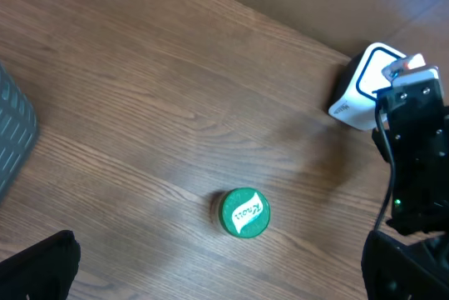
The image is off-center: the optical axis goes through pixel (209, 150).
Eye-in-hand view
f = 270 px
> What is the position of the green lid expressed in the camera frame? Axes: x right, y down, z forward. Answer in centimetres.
[4.6, 7.2, 34.9]
